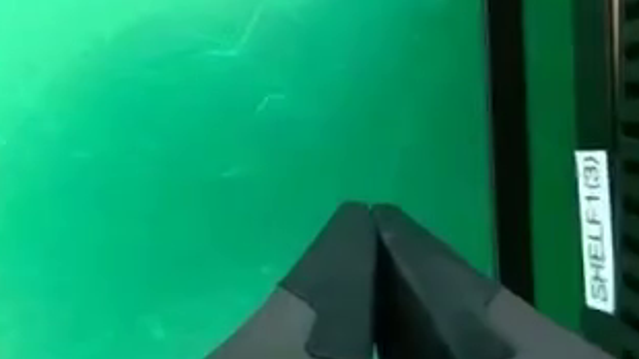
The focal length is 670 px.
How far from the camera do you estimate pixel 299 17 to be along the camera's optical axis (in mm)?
153

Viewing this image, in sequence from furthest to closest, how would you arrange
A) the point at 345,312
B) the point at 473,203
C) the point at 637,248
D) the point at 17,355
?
1. the point at 473,203
2. the point at 17,355
3. the point at 637,248
4. the point at 345,312

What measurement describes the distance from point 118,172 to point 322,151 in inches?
1.83

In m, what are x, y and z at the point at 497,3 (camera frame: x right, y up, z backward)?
(0.044, 0.044, -0.164)

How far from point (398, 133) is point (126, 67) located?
0.065 metres

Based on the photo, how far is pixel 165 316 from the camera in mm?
153

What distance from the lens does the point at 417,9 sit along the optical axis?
0.524 ft

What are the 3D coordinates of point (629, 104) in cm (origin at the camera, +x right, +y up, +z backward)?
(5.5, 1.3, -11.8)

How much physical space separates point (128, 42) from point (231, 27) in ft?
0.075

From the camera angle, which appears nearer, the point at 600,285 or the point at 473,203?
the point at 600,285

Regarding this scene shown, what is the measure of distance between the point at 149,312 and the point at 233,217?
28 mm

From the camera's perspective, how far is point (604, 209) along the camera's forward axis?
0.420ft

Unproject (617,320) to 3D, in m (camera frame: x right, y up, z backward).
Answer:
(0.054, -0.025, -0.124)

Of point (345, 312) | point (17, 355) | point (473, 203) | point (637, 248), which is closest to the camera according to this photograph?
point (345, 312)

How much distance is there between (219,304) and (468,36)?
88 millimetres

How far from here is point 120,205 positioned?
14.7 cm

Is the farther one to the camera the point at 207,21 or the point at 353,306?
the point at 207,21

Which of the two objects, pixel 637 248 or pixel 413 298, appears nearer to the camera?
pixel 413 298

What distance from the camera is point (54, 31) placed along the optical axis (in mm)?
139

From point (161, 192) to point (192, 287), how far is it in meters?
0.023

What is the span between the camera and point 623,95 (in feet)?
0.395

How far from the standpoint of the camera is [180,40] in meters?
0.146

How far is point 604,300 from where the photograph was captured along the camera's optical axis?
127 mm
